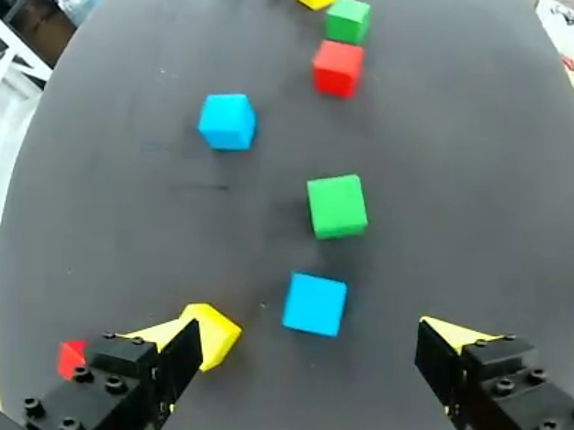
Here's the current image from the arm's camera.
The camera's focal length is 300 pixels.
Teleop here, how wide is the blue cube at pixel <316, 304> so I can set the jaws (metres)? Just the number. 0.032
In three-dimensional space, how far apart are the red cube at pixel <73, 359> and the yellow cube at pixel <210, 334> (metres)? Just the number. 0.127
